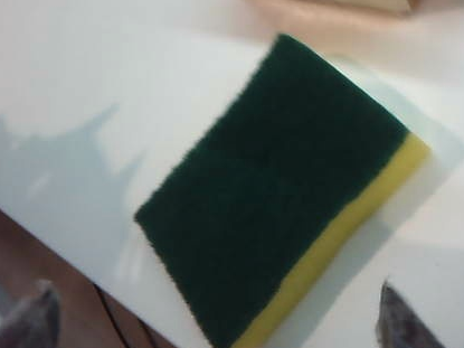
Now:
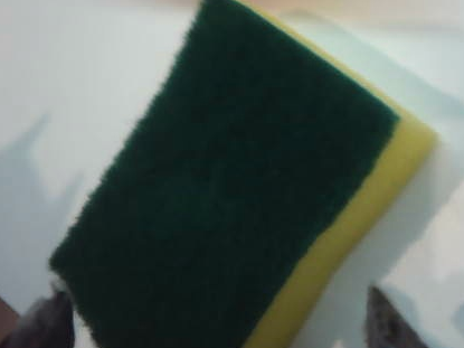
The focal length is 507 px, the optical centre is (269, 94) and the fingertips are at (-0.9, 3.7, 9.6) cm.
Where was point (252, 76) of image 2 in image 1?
[309, 95]
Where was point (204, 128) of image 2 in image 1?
[268, 127]
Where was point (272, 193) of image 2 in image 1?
[315, 175]
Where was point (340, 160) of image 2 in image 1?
[367, 156]
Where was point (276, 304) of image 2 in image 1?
[311, 250]
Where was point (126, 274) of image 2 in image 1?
[199, 226]
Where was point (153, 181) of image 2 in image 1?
[226, 161]
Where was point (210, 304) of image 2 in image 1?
[263, 248]
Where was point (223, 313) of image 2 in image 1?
[273, 254]
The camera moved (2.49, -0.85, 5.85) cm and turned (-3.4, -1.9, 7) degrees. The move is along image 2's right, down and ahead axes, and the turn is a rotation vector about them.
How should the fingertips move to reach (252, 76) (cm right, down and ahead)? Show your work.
Same point in image 1: (309, 95)
Lens distortion: small
With the camera's turn undone = (309, 95) rotated by (3.4, 1.9, -7) degrees = (324, 59)
Disparity in x = 324 - 252 = 72 px
Pixels from centre = 324 - 269 = 55 px
Depth = (focal length * move right - pixels from centre * move ahead) / disparity = (507 * 2.49 - 55 * 5.85) / 72 = (1262.43 - 321.75) / 72 = 940.68 / 72 = 13.1 cm
Right of the camera = (x - centre x) * depth / focal length = (252 - 269) * 13.1 / 507 = -0.4 cm
Down from the camera = (y - centre y) * depth / focal length = (76 - 94) * 13.1 / 507 = -0.5 cm
From the fingertips = (right, down, depth) - fingertips = (-0.4, -0.5, 13.1) - (-0.9, 3.7, 9.6) = (0.5, -4.2, 3.5) cm
Between the fingers? no
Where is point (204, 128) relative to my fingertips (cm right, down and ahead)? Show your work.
Same point in image 1: (268, 127)
Lens distortion: small
With the camera's turn undone = (268, 127) rotated by (3.4, 1.9, -7) degrees = (287, 96)
Disparity in x = 287 - 204 = 83 px
Pixels from centre = 287 - 269 = 18 px
Depth = (focal length * move right - pixels from centre * move ahead) / disparity = (507 * 2.49 - 18 * 5.85) / 83 = (1262.43 - 105.3) / 83 = 1157.13 / 83 = 13.9 cm
Right of the camera = (x - centre x) * depth / focal length = (204 - 269) * 13.9 / 507 = -1.8 cm
Down from the camera = (y - centre y) * depth / focal length = (128 - 94) * 13.9 / 507 = 0.9 cm
From the fingertips = (right, down, depth) - fingertips = (-1.8, 0.9, 13.9) - (-0.9, 3.7, 9.6) = (-0.9, -2.8, 4.3) cm
Between the fingers? no
